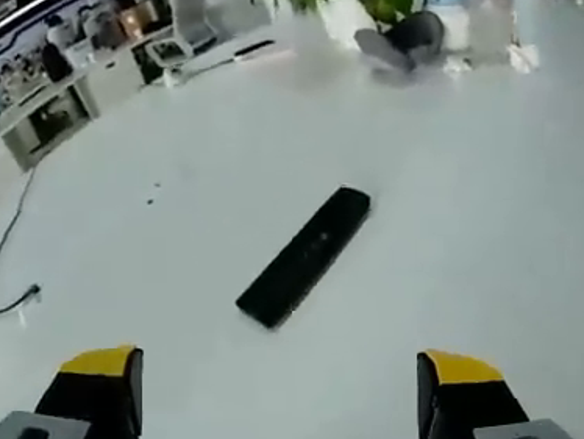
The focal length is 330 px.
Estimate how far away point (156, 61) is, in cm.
241.7
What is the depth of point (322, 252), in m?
0.271
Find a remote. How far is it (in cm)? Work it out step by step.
Position in the image: (305, 255)
Edges: (290, 239), (325, 271)
Size in the image = sqrt((325 - 290)**2 + (271 - 239)**2) = 47 px
Actual size ~ 4.1 cm
Depth = focal length * actual size / size in the image = 330 * 4.1 / 47 = 28.8 cm
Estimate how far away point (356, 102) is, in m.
0.465
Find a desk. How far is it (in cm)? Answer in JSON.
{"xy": [517, 255], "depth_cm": 21.5}
